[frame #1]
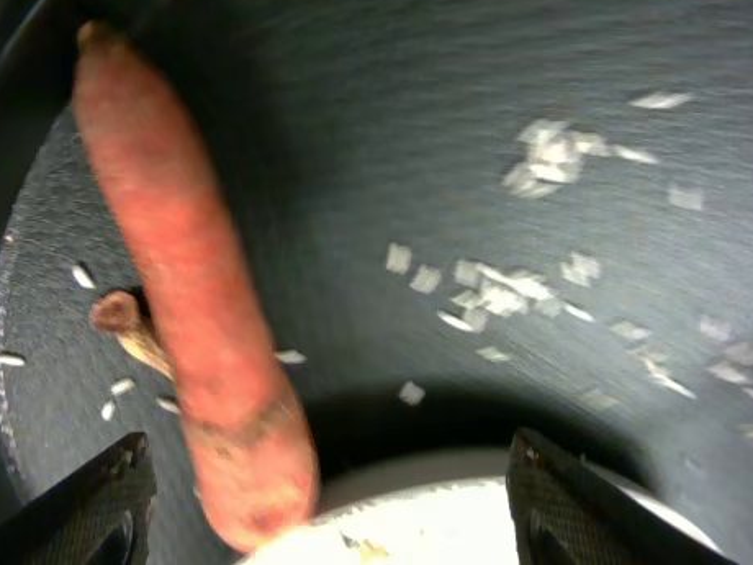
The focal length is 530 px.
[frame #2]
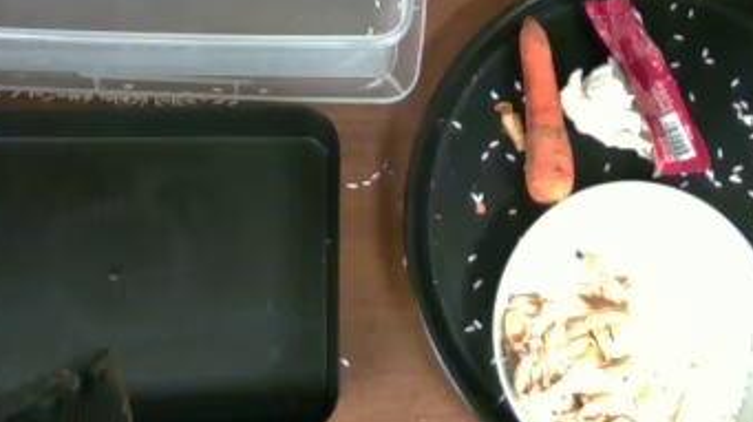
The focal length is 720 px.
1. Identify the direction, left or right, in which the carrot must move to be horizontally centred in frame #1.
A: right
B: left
A
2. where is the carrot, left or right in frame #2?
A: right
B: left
A
